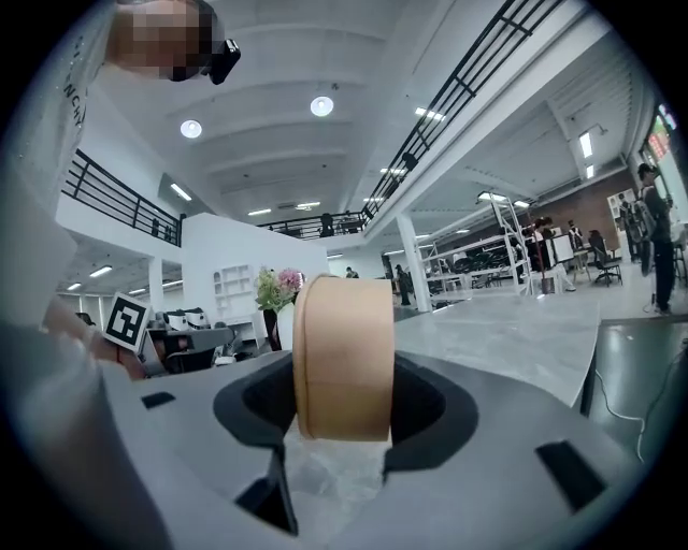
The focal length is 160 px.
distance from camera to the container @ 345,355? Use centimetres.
9 centimetres
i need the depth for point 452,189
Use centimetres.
294 centimetres
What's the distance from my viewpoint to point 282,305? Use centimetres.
43 centimetres
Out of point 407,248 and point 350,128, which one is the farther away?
point 350,128
